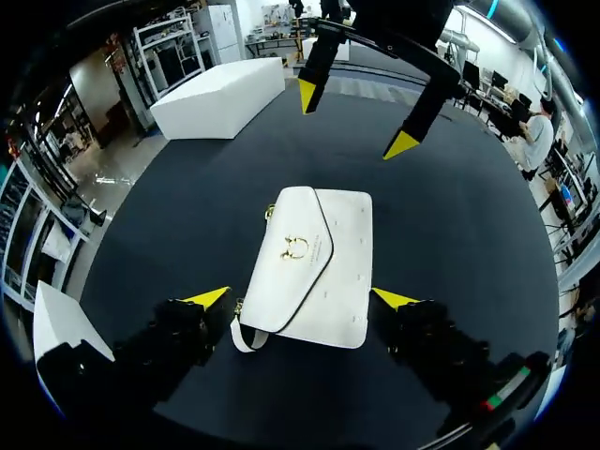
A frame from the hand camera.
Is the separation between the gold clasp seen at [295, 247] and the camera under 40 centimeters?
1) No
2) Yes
2
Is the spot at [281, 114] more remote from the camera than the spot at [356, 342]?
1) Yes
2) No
1
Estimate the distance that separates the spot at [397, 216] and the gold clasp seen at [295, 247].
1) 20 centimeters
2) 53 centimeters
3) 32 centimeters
1
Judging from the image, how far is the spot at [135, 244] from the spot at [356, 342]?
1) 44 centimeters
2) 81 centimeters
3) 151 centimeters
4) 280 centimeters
1
